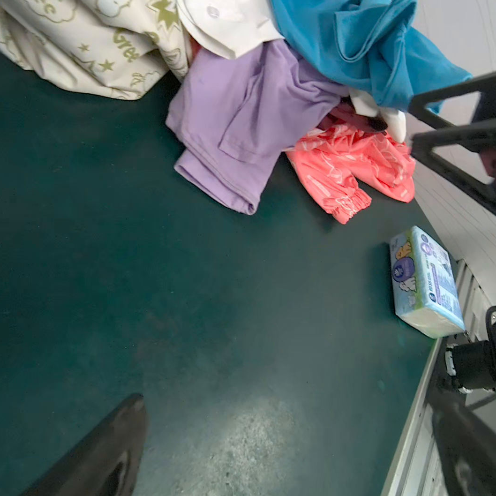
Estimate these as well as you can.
Measured against the claw, the cream garment located at (83, 22) lies left.
The depth at the bright blue garment located at (346, 26) is 0.36 m.
The off-center distance of the cloth located at (245, 104) from the gripper centerline is 0.04 m left.
The end effector points straight at the bright blue garment located at (346, 26) after shifting 0.07 m right and 0.13 m up.
The along-axis distance from the fingertips to the cloth located at (245, 104) works out to 0.31 m.
